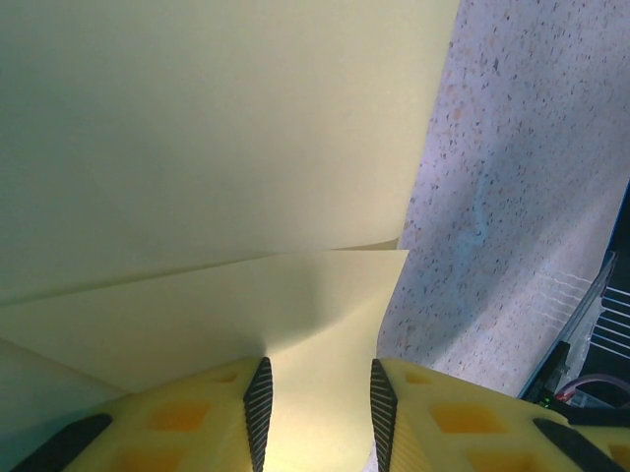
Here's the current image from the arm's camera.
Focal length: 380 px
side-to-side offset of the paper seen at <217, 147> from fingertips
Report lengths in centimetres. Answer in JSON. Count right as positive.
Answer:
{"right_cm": -1.9}
